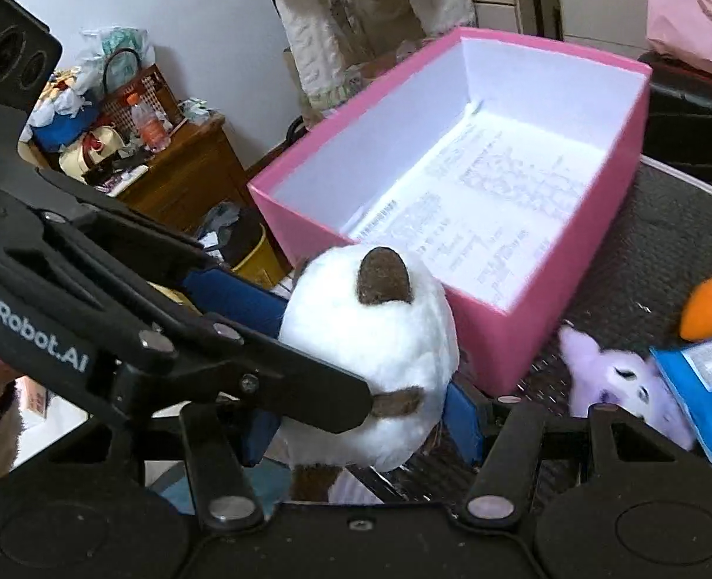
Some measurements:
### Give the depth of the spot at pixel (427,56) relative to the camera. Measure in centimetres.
37.7 centimetres

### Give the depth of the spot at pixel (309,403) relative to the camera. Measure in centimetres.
11.7 centimetres

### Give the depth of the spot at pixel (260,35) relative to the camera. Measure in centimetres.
138.9 centimetres

